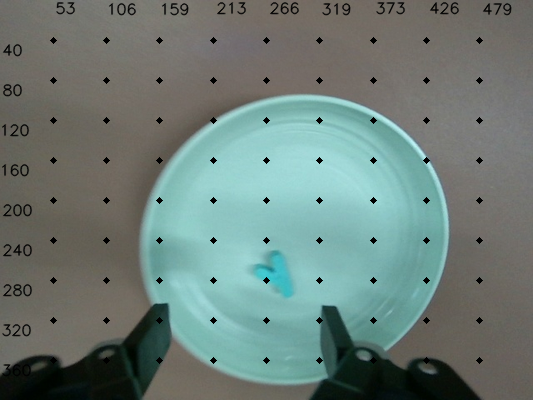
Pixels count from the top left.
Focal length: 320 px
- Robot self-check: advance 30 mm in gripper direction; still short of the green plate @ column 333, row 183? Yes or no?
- yes
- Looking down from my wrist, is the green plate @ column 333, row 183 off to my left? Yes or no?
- no
